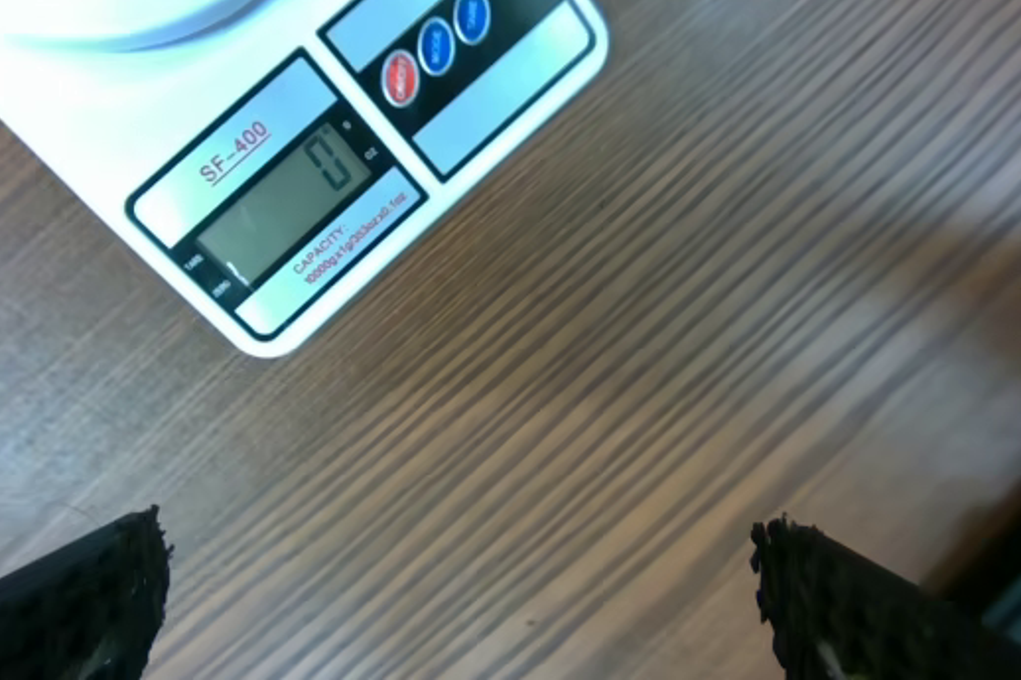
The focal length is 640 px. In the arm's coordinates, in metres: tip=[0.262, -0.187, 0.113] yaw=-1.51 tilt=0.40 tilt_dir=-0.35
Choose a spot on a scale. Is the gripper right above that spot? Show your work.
Scale: at (269, 111)
Going straight down, the gripper lands at: (414, 393)
Gap right in the image ≈ -0.043 m
Gap up in the image ≈ 0.087 m
Image right, in the arm's axes = (cos(yaw), sin(yaw)) = (cos(-1.51), sin(-1.51)) = (0.061, -0.998)
Image up, in the arm's axes = (-sin(yaw), cos(yaw)) = (0.998, 0.061)
Move = gap right · image right + gap up · image up = -0.043 · (0.061, -0.998) + 0.087 · (0.998, 0.061) = (0.084, 0.048) m
New position = tip + move = (0.262, -0.187) + (0.084, 0.048) = (0.346, -0.139) m
Distance to move = √(0.084² + 0.048²) = 0.097 m
Lined up (within 0.02 m)? 0.097 ≥ 0.02, so no
